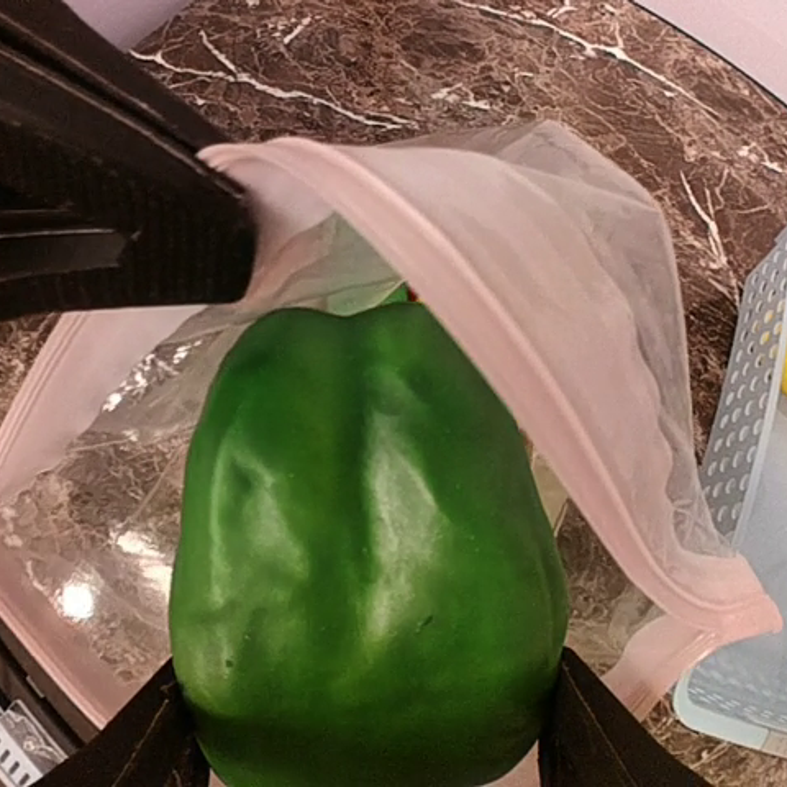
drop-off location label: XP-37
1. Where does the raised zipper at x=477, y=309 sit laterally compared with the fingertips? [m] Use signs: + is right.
0.009
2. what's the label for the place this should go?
the drop-off label is XP-37.
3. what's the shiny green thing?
it's a green bell pepper.
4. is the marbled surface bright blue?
no, it's brown with pale veins
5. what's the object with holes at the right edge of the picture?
it's a light blue-grey plastic basket.
